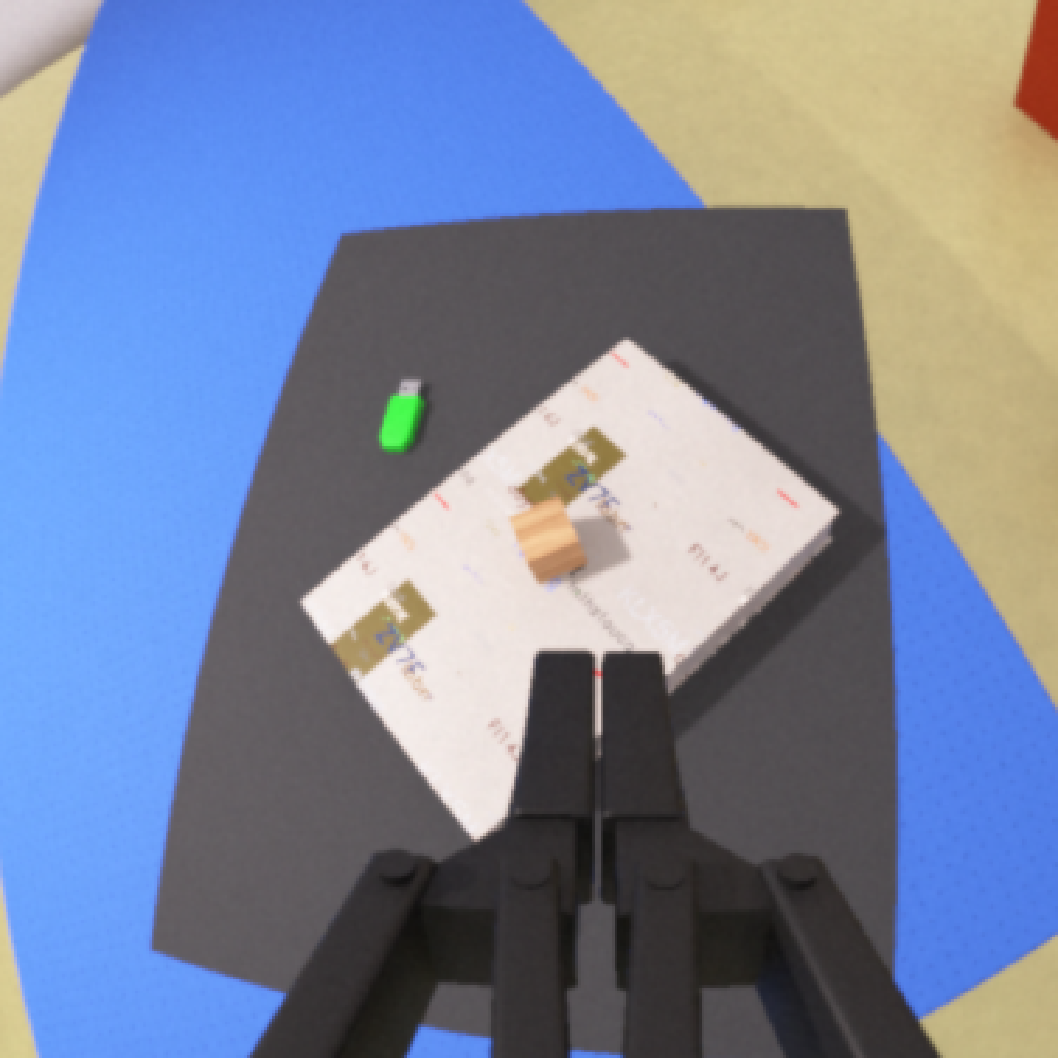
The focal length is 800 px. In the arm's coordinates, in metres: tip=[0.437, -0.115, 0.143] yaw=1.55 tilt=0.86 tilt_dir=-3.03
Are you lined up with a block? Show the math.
Block: at (548, 540)
Spot straight below the gripper: (672, 815)
Gap right in the image ≈ -0.045 m
Gap up in the image ≈ 0.105 m
Image right, in the arm's axes = (cos(yaw), sin(yaw)) = (cos(1.55), sin(1.55)) = (0.021, 1.000)
Image up, in the arm's axes = (-sin(yaw), cos(yaw)) = (-1.000, 0.021)
Move = gap right × image right + gap up × image up = -0.045 × (0.021, 1.000) + 0.105 × (-1.000, 0.021) = (-0.106, -0.043) m
Goal = tip + move = (0.437, -0.115) + (-0.106, -0.043) = (0.331, -0.158) m
Distance to move = √((-0.106)² + (-0.043)²) = 0.114 m
Lined up (within 0.02 m)? 0.114 ≥ 0.02, so no
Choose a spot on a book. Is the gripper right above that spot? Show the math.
Book: at (641, 582)
Spot straight below the gripper: (672, 815)
Gap right in the image ≈ -0.010 m
Gap up in the image ≈ 0.095 m
Image right, in the arm's axes = (cos(yaw), sin(yaw)) = (cos(1.55), sin(1.55)) = (0.021, 1.000)
Image up, in the arm's axes = (-sin(yaw), cos(yaw)) = (-1.000, 0.021)
Move = gap right × image right + gap up × image up = -0.010 × (0.021, 1.000) + 0.095 × (-1.000, 0.021) = (-0.095, -0.008) m
Goal = tip + move = (0.437, -0.115) + (-0.095, -0.008) = (0.342, -0.123) m
Distance to move = √((-0.095)² + (-0.008)²) = 0.095 m
Lined up (within 0.02 m)? 0.095 ≥ 0.02, so no
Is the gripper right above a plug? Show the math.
Plug: at (402, 416)
Spot straight below the gripper: (672, 815)
Gap right in the image ≈ -0.140 m
Gap up in the image ≈ 0.204 m
Image right, in the arm's axes = (cos(yaw), sin(yaw)) = (cos(1.55), sin(1.55)) = (0.021, 1.000)
Image up, in the arm's axes = (-sin(yaw), cos(yaw)) = (-1.000, 0.021)
Move = gap right × image right + gap up × image up = -0.140 × (0.021, 1.000) + 0.204 × (-1.000, 0.021) = (-0.207, -0.136) m
Goal = tip + move = (0.437, -0.115) + (-0.207, -0.136) = (0.230, -0.251) m
Distance to move = √((-0.207)² + (-0.136)²) = 0.248 m
Lined up (within 0.02 m)? 0.248 ≥ 0.02, so no
